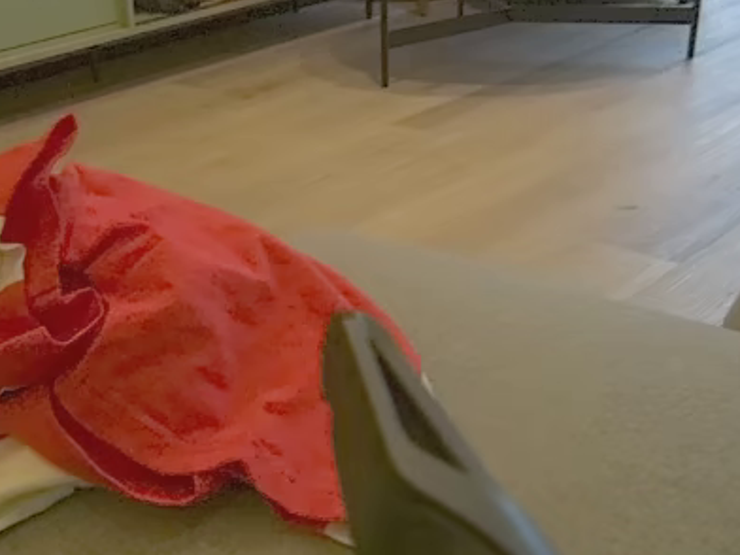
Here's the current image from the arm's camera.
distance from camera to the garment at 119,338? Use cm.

approx. 33.5 centimeters

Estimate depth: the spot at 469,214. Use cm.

approx. 148.8 centimeters

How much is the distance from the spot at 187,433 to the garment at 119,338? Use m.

approx. 0.044 meters

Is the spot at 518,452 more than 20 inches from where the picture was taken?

nope

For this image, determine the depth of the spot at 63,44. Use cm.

approx. 202.5 centimeters

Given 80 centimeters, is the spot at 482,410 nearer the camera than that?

yep

